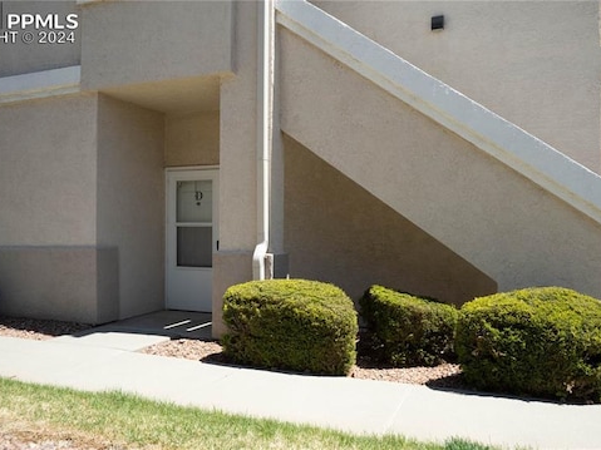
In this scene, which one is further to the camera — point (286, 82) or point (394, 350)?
point (286, 82)

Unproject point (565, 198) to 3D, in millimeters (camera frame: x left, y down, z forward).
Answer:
(-2978, -297, 5346)

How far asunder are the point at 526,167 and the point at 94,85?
6432 millimetres

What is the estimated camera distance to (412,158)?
20.1 feet

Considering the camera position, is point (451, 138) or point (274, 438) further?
point (451, 138)

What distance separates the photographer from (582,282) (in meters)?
5.37

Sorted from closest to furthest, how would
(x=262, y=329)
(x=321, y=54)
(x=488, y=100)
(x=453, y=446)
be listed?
(x=453, y=446) < (x=262, y=329) < (x=321, y=54) < (x=488, y=100)

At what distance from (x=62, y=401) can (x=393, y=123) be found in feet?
15.7

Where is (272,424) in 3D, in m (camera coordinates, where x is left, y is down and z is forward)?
(0.23, 1.65, 4.05)

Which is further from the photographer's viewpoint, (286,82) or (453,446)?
(286,82)

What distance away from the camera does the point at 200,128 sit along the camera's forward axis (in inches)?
352

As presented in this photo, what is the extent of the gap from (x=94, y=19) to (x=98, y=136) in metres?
1.82

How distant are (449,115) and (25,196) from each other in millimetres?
7115

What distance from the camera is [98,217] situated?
801cm

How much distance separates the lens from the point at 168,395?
4901mm

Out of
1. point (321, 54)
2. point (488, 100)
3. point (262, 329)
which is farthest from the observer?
point (488, 100)

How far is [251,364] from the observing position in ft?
19.2

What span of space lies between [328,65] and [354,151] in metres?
1.24

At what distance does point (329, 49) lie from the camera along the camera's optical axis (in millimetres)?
6516

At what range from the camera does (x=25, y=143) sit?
858cm

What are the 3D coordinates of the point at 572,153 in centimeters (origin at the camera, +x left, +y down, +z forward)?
(-425, -112, 742)

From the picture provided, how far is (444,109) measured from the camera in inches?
227

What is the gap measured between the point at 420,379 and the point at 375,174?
2593 millimetres
